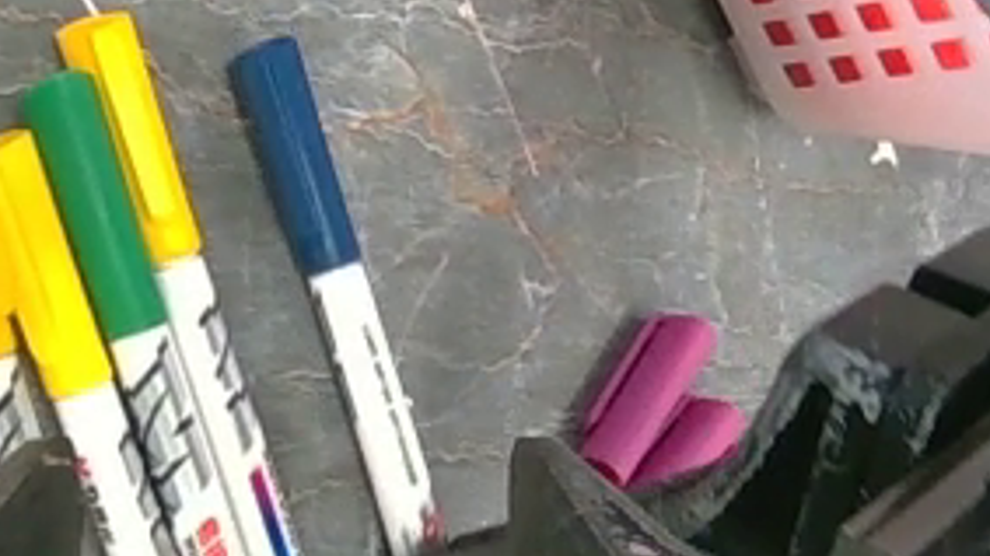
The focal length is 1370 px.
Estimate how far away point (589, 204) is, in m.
0.29
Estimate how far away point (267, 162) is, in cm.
23.4
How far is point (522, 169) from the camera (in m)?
0.28
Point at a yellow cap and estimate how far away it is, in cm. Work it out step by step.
Position in the image: (99, 43)
Edges: (91, 19), (172, 261)
Size in the image = √((172 - 91)² + (261 - 19)²) = 255 px
True size ≈ 4.0 cm
Distance from the camera = focal length · true size / size in the image = 1370 · 4.0 / 255 = 21.5 cm
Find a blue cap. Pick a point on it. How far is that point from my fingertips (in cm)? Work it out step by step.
Where the fingertips would meet: pixel (290, 471), depth ≈ 14.9 cm
Blue cap: pixel (271, 85), depth ≈ 23.0 cm
Ahead = object depth - fingertip depth = 23.0 - 14.9 = 8.1 cm
Right of the fingertips ≈ -0.5 cm
Down from the fingertips ≈ -5.4 cm
Distance = √(ahead² + right² + down²) = √(8.1² + (-0.5)² + (-5.4)²) = 9.7 cm
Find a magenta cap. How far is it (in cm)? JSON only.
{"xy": [666, 351], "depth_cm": 28.4}
